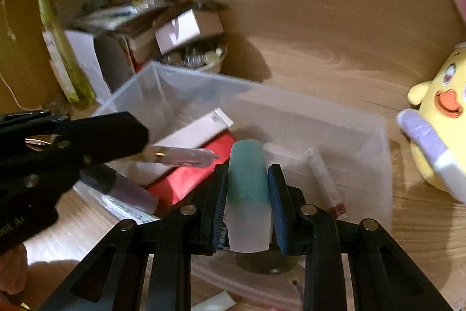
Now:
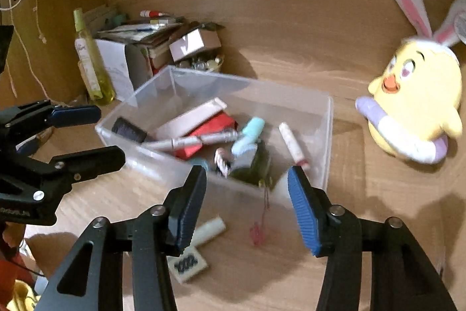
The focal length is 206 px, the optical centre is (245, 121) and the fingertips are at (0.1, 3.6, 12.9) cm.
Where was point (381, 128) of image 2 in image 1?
[437, 164]
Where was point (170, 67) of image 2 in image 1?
[154, 64]
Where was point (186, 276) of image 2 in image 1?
out of view
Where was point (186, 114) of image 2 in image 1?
[178, 132]
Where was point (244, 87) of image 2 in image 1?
[256, 90]
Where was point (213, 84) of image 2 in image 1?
[214, 86]
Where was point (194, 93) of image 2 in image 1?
[189, 95]
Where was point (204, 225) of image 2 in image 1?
[206, 302]
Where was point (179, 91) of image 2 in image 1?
[169, 93]
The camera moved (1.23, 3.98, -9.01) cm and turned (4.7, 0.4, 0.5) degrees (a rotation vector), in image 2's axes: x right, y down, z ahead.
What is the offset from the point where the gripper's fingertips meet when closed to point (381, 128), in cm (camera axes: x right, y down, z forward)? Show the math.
Match in image 1: (437, 164)
Lens distortion: too large to triangulate
Estimated depth ~ 20.9 cm
Right of the camera ~ 16.4 cm
Down from the camera ~ 0.9 cm
From the fingertips = (right, down, depth) - fingertips = (16.4, 0.9, 20.9) - (0.1, 3.6, 12.9) = (16.3, -2.7, 8.0) cm
Between the fingers? no
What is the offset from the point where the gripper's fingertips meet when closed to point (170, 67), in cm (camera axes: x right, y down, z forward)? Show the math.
Match in image 1: (154, 64)
Lens distortion: too large to triangulate
Estimated depth ~ 31.2 cm
Right of the camera ~ -12.2 cm
Down from the camera ~ -8.8 cm
From the fingertips = (right, down, depth) - fingertips = (-12.2, -8.8, 31.2) - (0.1, 3.6, 12.9) = (-12.3, -12.4, 18.3) cm
Between the fingers? no
